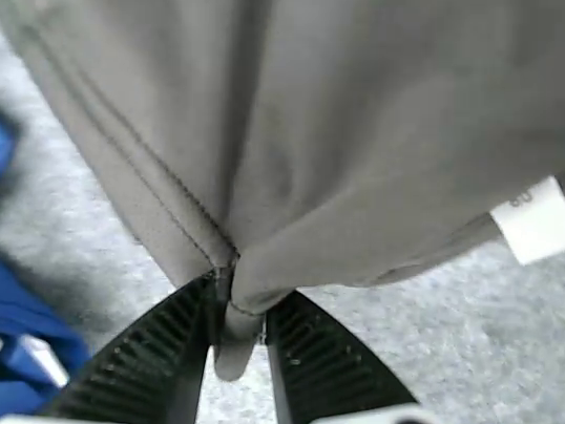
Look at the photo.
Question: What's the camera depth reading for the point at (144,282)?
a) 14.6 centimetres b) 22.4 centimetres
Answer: a)

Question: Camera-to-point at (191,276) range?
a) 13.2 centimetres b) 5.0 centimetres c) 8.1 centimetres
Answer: a)

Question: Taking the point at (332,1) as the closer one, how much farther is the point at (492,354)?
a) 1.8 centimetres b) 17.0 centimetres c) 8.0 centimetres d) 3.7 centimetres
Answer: d)

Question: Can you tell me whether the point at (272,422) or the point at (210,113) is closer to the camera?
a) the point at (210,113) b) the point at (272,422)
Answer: a)

